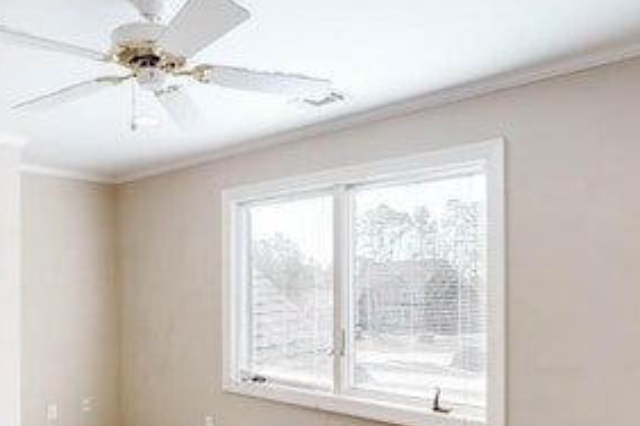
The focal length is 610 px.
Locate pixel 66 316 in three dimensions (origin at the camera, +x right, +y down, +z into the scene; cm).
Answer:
(-214, 87, 487)

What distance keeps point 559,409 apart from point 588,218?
87 centimetres

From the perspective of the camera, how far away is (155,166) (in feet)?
16.1

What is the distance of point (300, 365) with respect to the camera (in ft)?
13.3

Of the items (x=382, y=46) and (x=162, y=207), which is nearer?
(x=382, y=46)

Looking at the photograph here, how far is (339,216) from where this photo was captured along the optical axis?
385cm

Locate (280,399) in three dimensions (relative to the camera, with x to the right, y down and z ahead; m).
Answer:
(-0.28, 1.26, 3.96)

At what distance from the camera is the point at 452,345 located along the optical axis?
333 cm

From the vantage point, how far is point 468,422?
3.12 m

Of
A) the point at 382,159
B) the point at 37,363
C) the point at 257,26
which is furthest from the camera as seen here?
the point at 37,363

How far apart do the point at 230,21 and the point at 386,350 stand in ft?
7.86

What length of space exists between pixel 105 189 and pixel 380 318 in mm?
2924

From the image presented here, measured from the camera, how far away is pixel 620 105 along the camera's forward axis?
2.88 m

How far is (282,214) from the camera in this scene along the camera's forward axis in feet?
14.0

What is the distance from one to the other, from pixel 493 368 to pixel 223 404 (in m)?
2.09

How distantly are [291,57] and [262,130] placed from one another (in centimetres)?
126

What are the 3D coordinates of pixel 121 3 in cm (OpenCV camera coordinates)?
(-70, -71, 213)

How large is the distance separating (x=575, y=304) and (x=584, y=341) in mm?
165

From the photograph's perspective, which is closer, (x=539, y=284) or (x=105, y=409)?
(x=539, y=284)

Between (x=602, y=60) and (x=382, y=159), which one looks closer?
(x=602, y=60)

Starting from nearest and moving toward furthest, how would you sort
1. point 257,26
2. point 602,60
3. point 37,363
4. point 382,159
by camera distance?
point 257,26
point 602,60
point 382,159
point 37,363

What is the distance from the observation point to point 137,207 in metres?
5.16

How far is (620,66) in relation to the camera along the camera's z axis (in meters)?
2.89
